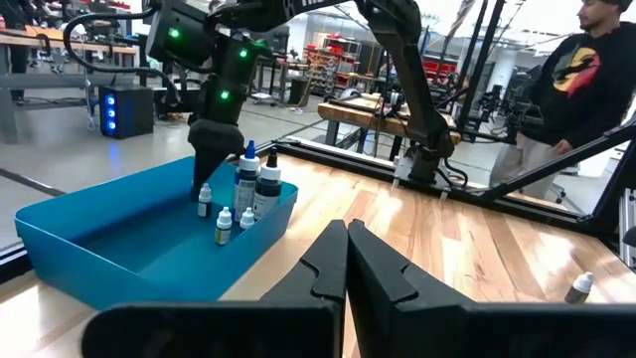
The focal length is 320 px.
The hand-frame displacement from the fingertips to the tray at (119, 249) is 9 inches left, 6 inches down and 9 inches forward.
